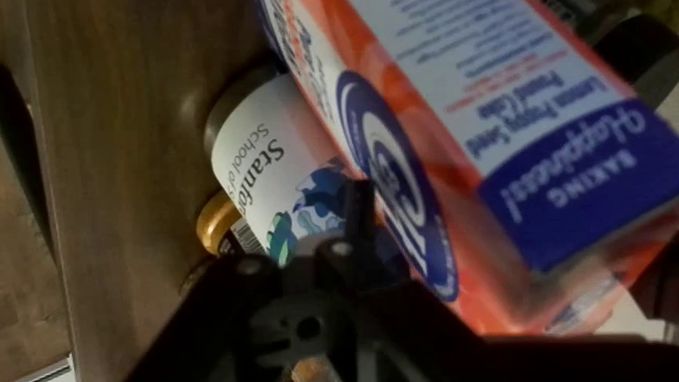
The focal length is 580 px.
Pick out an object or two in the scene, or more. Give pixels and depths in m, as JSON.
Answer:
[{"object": "sugar carton", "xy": [463, 29], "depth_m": 0.122}]

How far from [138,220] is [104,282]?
46 mm

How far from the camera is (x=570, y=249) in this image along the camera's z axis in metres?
0.097

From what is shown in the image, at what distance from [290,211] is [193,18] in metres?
0.083

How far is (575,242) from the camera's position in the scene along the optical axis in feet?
0.319

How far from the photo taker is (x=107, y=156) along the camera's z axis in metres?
0.250

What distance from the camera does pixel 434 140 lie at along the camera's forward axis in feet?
0.378

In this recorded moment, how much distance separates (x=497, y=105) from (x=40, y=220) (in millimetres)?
464

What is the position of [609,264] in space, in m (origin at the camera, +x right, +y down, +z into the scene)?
(0.052, 0.014, 0.109)

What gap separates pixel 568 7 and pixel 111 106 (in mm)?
183

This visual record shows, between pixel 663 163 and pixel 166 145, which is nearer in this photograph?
pixel 663 163

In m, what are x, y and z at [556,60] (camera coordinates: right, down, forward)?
(0.044, -0.026, 0.113)

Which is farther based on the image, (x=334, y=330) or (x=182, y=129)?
(x=182, y=129)

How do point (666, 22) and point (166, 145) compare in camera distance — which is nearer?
point (666, 22)

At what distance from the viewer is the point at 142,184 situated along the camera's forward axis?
27.4 cm

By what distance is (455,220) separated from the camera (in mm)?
122

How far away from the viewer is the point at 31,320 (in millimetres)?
2137

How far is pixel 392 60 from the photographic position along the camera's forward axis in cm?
12.3
